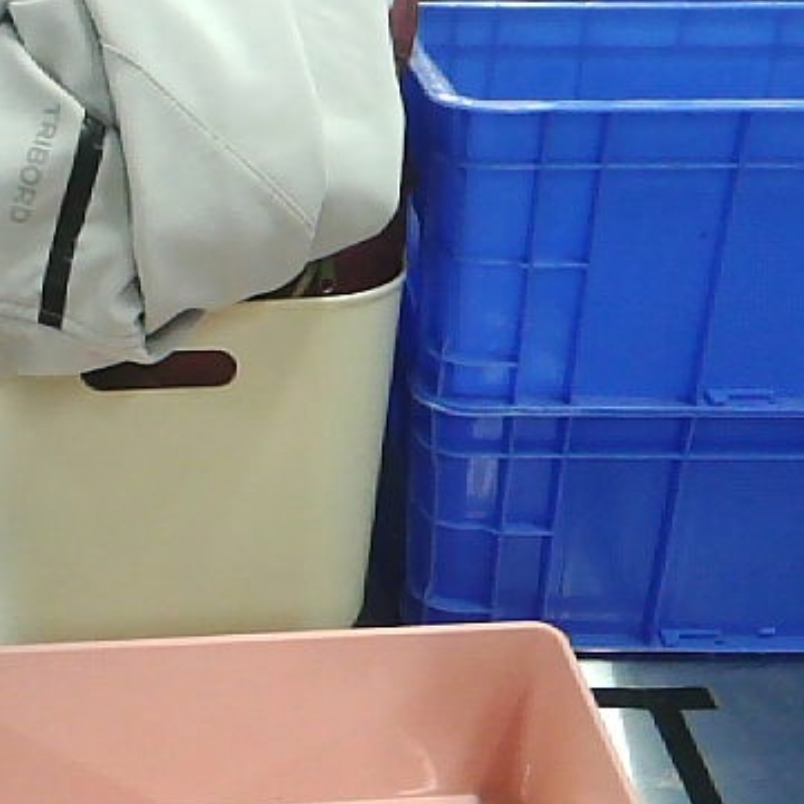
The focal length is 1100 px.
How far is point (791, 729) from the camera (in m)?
0.601
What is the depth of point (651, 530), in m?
0.618
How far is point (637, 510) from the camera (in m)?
0.612
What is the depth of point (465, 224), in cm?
53.9
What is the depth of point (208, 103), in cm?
42.7
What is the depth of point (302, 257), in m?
0.463
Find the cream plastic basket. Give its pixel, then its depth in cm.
(255, 501), 58.6 cm
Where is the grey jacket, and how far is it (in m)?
(135, 106), 0.410 m
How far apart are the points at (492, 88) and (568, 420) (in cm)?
32.9
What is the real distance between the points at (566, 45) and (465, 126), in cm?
32.8
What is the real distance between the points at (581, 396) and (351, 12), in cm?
22.6
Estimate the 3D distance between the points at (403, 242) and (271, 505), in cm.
15.6
